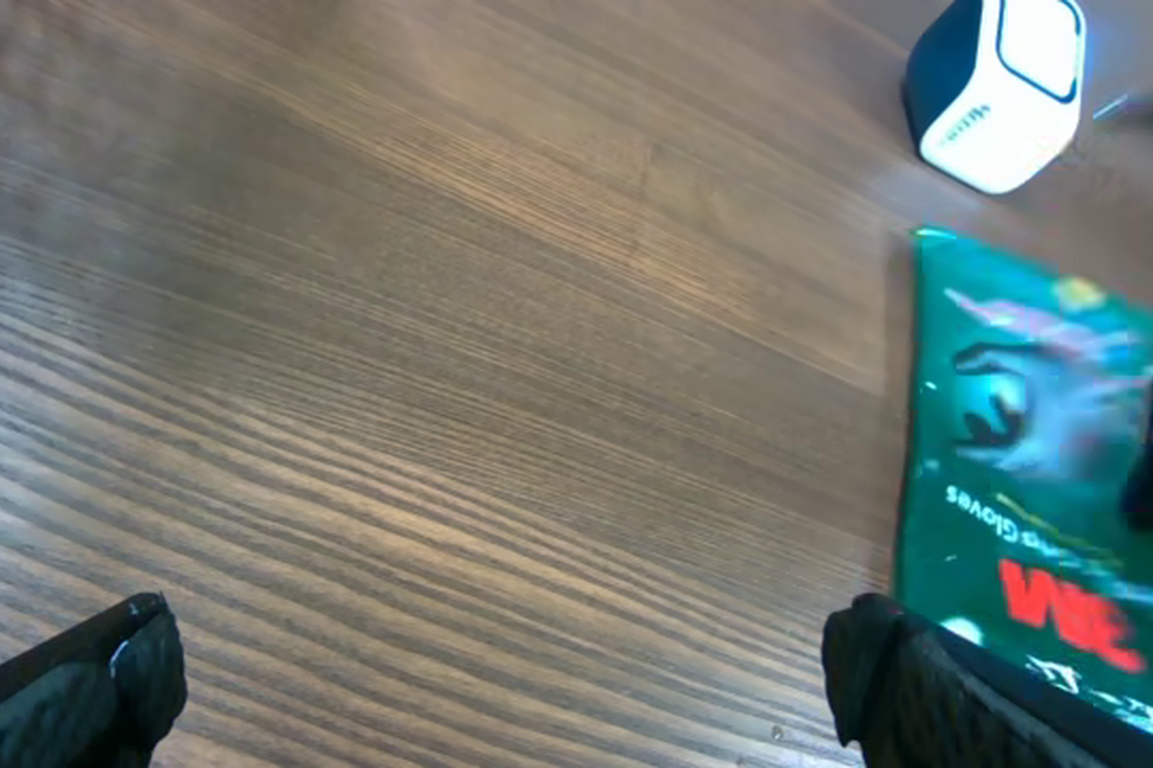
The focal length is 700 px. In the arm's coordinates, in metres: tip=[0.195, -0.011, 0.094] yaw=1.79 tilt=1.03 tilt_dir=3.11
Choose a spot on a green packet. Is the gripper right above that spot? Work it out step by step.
Green packet: pixel (1028, 568)
Where the gripper would land: (349, 703)
Gap right in the image ≈ 0.291 m
Gap up in the image ≈ 0.066 m
Image right, in the arm's axes = (cos(yaw), sin(yaw)) = (cos(1.79), sin(1.79)) = (-0.217, 0.976)
Image up, in the arm's axes = (-sin(yaw), cos(yaw)) = (-0.976, -0.217)
Move = gap right × image right + gap up × image up = 0.291 × (-0.217, 0.976) + 0.066 × (-0.976, -0.217) = (-0.128, 0.270) m
New position = tip + move = (0.195, -0.011) + (-0.128, 0.270) = (0.067, 0.259) m
Length of the move = √((-0.128)² + 0.270²) = 0.299 m
Lined up (within 0.02 m)? 0.299 ≥ 0.02, so no
